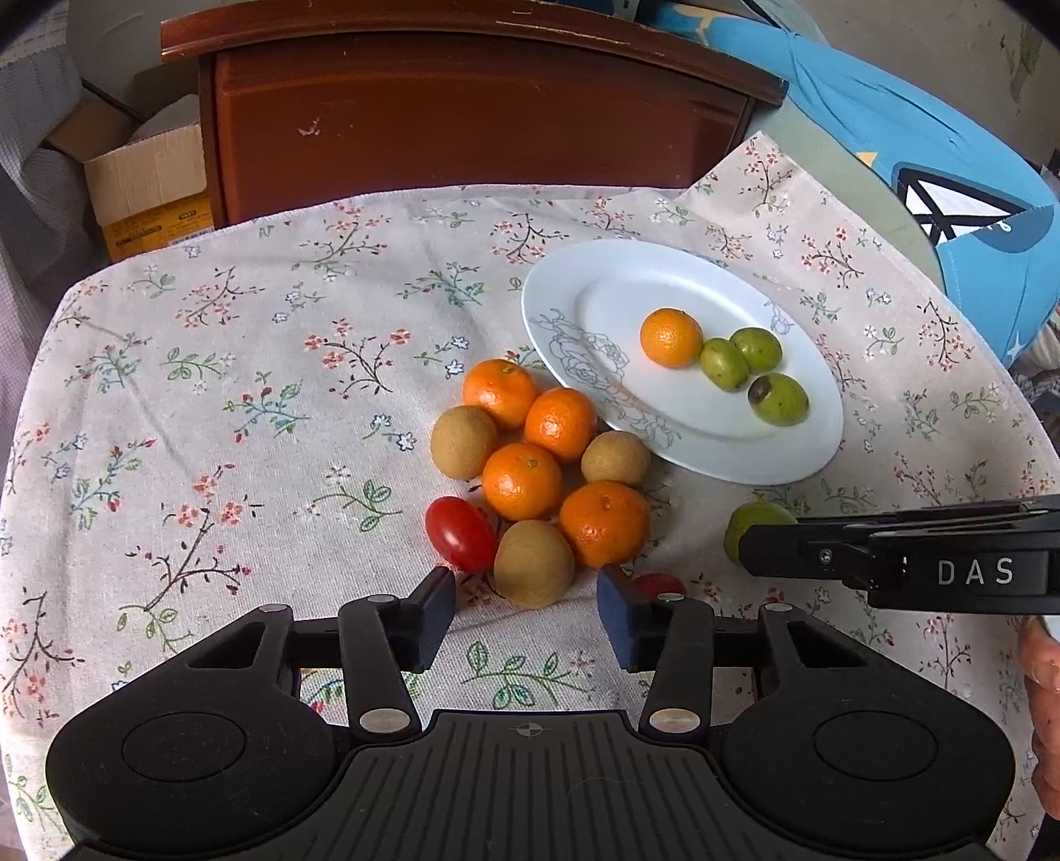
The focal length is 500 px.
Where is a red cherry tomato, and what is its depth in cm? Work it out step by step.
Pixel: (460, 533)
Opposite edges: (424, 516), (496, 552)
Span in the image = sqrt((496 - 424)^2 + (552 - 516)^2) = 80 px
Real span ≈ 2.9 cm
Depth = focal length * real span / span in the image = 500 * 2.9 / 80 = 18.1 cm
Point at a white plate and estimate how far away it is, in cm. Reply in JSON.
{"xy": [553, 318], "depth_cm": 25.3}
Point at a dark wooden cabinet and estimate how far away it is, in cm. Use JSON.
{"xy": [463, 99], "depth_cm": 27.2}
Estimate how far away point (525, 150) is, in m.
0.325
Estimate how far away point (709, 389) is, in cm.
25.5
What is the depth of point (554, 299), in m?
0.265
